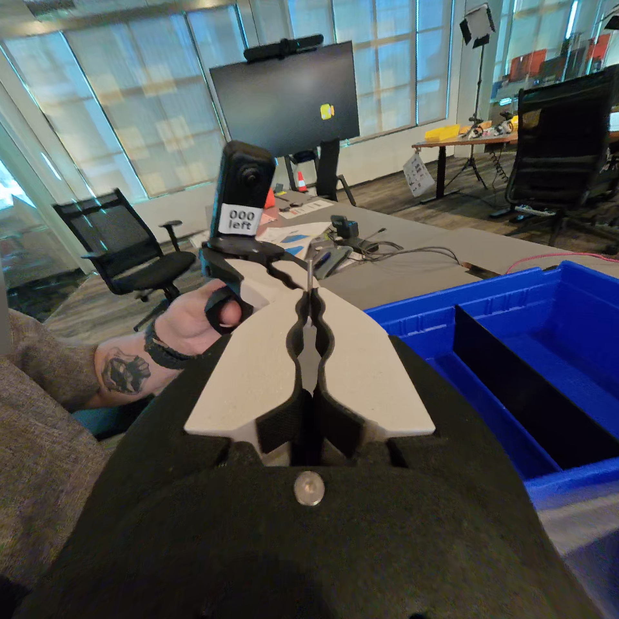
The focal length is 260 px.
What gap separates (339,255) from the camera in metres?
0.765

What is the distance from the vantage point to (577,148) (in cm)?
142.8

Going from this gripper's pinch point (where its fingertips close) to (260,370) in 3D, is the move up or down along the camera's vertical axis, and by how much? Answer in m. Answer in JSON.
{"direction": "down", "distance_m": 0.027}

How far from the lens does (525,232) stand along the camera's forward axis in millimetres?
2082

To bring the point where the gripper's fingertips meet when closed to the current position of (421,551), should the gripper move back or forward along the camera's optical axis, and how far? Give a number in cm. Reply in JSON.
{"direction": "back", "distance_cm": 10.2}

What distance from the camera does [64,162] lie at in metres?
3.651

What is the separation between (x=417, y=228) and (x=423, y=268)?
0.357 meters

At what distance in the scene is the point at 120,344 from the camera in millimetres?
344

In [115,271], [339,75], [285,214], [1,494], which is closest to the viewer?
[1,494]

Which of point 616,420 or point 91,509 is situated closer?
point 91,509

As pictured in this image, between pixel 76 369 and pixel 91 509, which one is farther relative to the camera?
pixel 76 369

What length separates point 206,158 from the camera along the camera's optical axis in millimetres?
4259

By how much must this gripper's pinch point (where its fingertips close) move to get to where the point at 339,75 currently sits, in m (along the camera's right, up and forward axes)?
(0.358, 2.773, 2.939)

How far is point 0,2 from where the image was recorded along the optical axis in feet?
9.056

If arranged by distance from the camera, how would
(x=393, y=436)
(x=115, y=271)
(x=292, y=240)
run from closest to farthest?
(x=393, y=436)
(x=292, y=240)
(x=115, y=271)

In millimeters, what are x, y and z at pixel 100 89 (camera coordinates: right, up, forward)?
(-2828, 2976, 3507)

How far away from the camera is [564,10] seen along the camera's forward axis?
14.320ft

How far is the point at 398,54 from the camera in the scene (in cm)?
447.2

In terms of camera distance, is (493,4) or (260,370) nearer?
(260,370)

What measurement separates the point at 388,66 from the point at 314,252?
5.565 metres

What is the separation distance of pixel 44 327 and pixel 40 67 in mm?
5194

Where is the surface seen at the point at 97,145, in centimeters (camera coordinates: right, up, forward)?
(-305.5, 235.8, 374.3)

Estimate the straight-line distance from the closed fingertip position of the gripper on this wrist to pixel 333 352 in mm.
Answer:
62

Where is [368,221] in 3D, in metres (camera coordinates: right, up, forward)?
(0.239, 0.356, 1.050)

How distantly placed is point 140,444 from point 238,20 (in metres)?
5.519

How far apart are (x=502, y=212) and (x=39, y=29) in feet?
18.349
